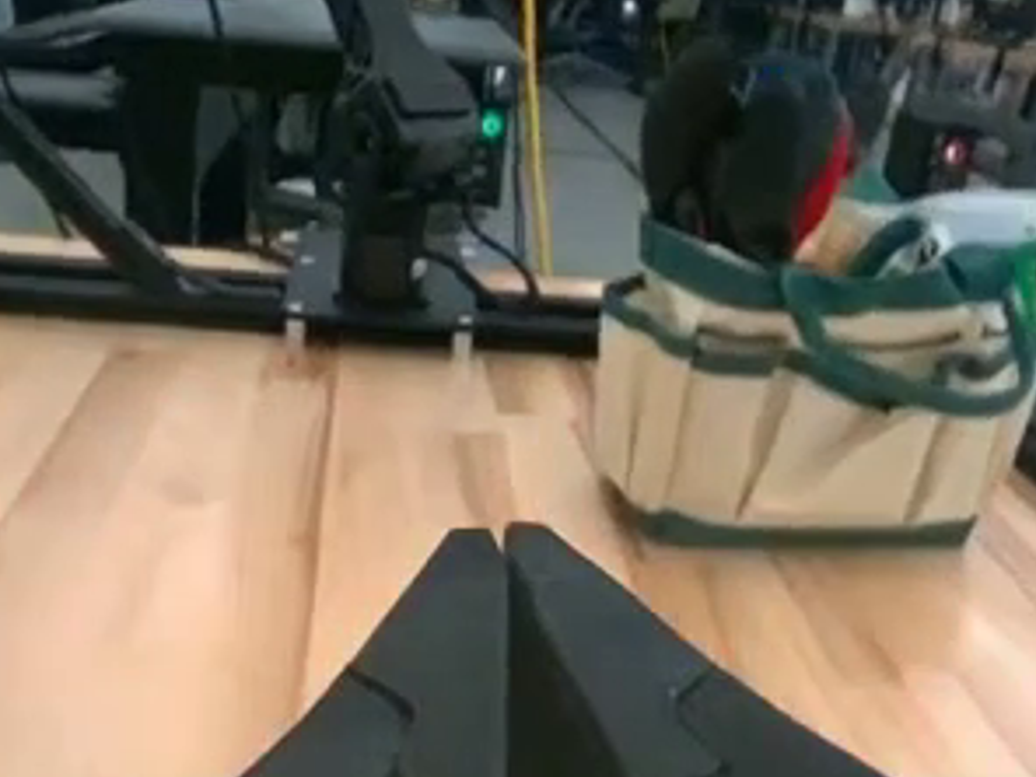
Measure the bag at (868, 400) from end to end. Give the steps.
Real span ~ 19.3 cm
Edges: (596, 375), (1028, 415)
Span in pixels = sqrt((1028 - 596)**2 + (415 - 375)**2) = 434 px
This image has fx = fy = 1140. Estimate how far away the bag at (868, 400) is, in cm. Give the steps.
Depth = focal length * real span / span in pixels = 1140 * 19.3 / 434 = 50.7 cm
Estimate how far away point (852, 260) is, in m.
0.534
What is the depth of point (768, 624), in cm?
46.6
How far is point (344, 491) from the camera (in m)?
0.544
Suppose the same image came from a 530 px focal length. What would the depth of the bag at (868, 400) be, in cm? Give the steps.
Depth = focal length * real span / span in pixels = 530 * 19.3 / 434 = 23.6 cm
